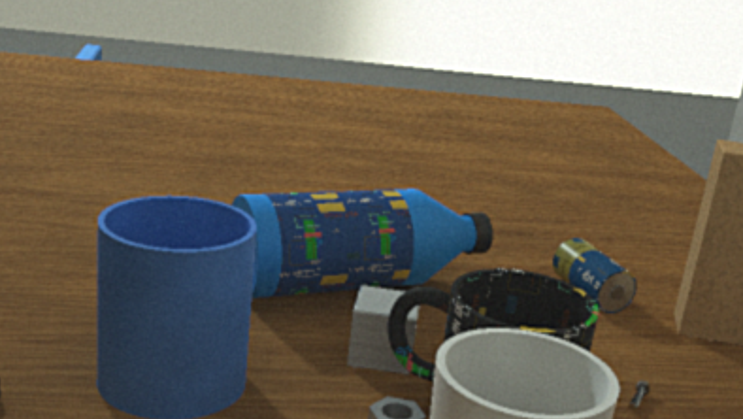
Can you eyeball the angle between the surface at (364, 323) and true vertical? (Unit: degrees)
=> 1 degree
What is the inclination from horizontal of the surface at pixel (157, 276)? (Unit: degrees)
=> 90 degrees
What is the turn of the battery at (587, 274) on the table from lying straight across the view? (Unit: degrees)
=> 69 degrees
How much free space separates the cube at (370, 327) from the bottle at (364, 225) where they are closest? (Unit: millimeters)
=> 42 mm
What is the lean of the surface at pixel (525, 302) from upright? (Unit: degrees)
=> 1 degree
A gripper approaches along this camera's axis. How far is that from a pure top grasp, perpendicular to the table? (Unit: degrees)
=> 71 degrees
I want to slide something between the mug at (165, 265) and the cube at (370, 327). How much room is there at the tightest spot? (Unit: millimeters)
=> 61 mm
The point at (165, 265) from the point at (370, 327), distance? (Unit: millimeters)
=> 139 mm
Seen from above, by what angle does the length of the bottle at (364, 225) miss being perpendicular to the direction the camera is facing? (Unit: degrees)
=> 24 degrees
